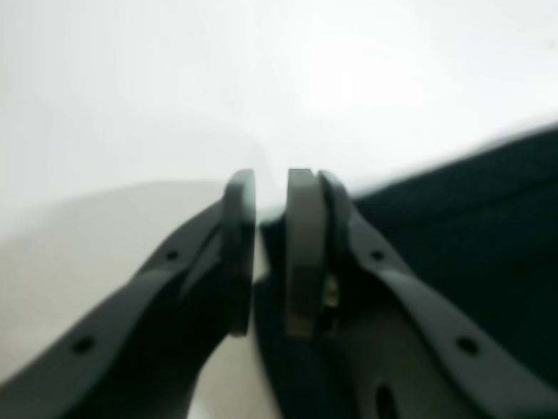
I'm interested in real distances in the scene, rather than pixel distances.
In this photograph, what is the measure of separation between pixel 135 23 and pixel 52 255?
8.1cm

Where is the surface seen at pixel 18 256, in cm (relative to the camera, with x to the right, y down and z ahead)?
(-8.9, 1.6, 13.2)

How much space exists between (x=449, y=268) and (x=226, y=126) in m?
0.09

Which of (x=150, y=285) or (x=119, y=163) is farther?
(x=119, y=163)

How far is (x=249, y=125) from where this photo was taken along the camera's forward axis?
0.420 feet

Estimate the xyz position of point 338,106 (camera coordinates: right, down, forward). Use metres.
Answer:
(0.020, -0.034, 0.129)

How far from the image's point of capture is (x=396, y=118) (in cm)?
13.1

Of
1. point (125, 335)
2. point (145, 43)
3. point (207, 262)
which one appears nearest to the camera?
point (125, 335)

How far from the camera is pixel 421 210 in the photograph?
0.13 m

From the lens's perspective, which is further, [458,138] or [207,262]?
[458,138]

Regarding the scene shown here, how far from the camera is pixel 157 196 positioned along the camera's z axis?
13.0 cm

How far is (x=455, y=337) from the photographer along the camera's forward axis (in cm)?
6.2

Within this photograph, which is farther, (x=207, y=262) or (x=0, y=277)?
(x=0, y=277)

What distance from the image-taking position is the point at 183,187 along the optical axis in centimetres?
13.0

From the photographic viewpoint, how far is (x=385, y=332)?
0.07 meters

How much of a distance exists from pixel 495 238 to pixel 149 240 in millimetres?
121

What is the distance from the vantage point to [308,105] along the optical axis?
129 mm

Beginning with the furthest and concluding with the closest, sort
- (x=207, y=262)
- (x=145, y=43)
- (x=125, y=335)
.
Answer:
1. (x=145, y=43)
2. (x=207, y=262)
3. (x=125, y=335)

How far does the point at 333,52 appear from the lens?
128 mm

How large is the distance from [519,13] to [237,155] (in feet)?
0.34

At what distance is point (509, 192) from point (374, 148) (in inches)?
1.99

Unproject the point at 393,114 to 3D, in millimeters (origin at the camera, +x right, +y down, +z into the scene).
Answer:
(39, -32, 131)

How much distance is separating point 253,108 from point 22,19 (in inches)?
3.01
